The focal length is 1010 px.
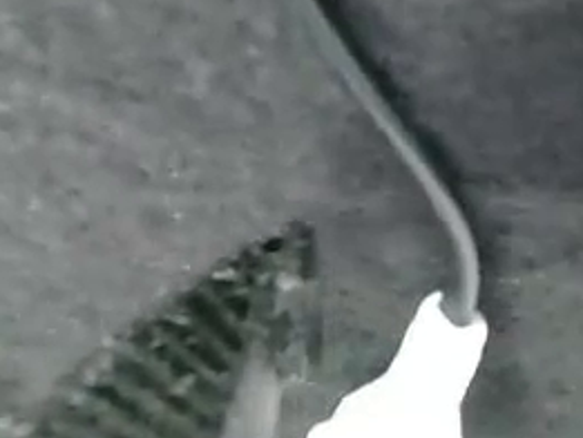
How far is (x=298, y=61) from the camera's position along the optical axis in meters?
0.109

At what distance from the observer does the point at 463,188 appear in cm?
12.0

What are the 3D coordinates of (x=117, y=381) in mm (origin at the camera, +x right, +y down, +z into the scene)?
(-17, 15, 102)

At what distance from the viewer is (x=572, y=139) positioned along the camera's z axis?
0.366ft

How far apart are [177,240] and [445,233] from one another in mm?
35

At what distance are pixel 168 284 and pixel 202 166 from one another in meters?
0.025

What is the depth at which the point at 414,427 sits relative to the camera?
15.3 cm

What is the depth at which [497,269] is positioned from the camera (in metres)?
0.131

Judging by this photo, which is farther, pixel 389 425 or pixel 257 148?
pixel 389 425

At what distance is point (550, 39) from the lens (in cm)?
10.2

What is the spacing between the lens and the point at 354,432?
0.522 ft

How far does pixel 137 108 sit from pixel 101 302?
0.129 feet

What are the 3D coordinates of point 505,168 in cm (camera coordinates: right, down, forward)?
(2.5, -0.6, 11.7)

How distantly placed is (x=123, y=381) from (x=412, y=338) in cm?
5.3

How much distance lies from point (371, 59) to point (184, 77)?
0.021 meters

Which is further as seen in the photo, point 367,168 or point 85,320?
point 85,320

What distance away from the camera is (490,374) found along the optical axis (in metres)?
0.149

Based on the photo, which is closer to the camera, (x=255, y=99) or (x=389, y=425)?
(x=255, y=99)

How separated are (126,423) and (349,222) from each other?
4.2cm

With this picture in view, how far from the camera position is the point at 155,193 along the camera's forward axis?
0.421ft

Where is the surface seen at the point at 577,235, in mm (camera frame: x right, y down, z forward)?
(35, 2, 124)
